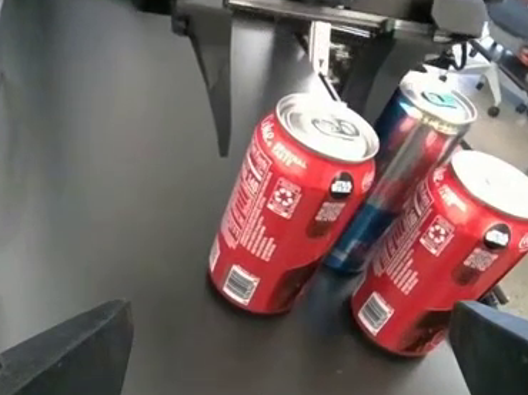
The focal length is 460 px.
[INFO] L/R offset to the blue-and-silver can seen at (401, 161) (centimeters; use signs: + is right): 7
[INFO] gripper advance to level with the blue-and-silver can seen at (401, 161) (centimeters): 17
